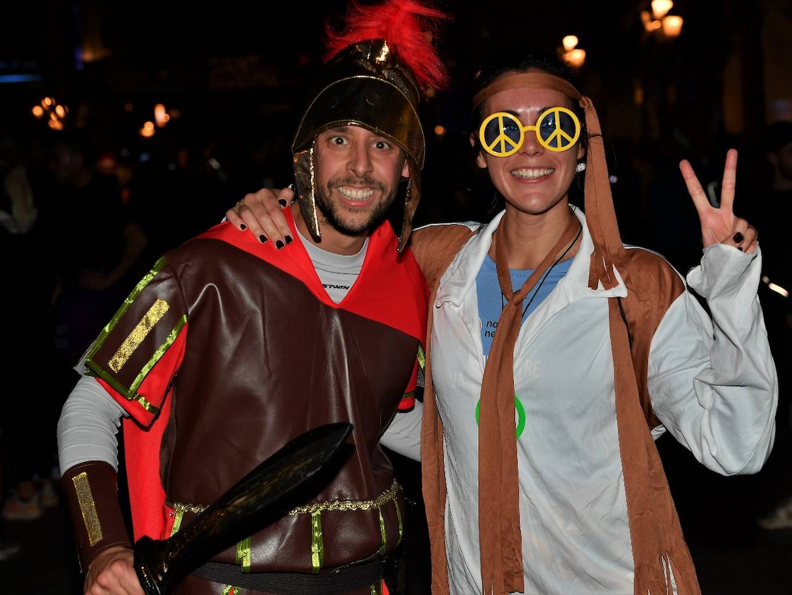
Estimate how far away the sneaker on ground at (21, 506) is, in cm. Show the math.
Opposite edges: (2, 509), (44, 509)
True span: about 29.0 cm
Apparent span = 44 - 2 = 42 px
Focal length: about 910 px
Depth = focal length * true span / apparent span = 910 * 29.0 / 42 = 628.3 cm
